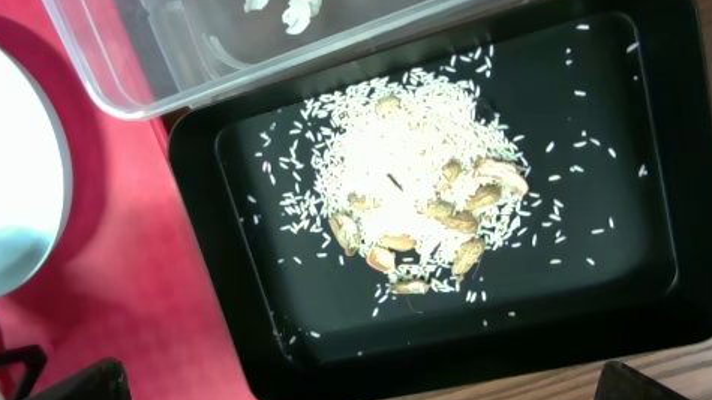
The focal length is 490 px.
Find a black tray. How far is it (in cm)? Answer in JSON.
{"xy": [646, 301], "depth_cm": 28.1}
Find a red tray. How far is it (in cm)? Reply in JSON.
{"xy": [117, 301], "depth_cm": 33.2}
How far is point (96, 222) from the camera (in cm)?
32.1
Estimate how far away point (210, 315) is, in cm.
32.3
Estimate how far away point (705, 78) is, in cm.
22.1
